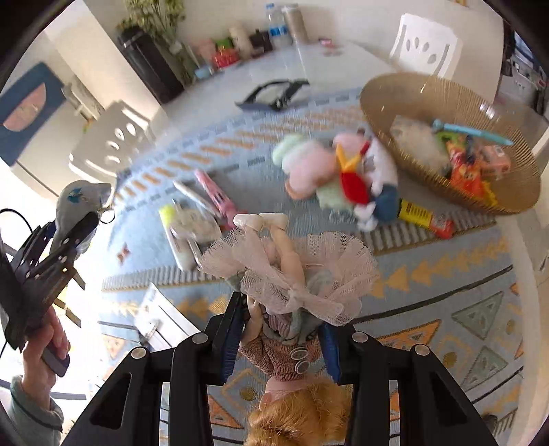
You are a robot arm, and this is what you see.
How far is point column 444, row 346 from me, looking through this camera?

13.4 centimetres.

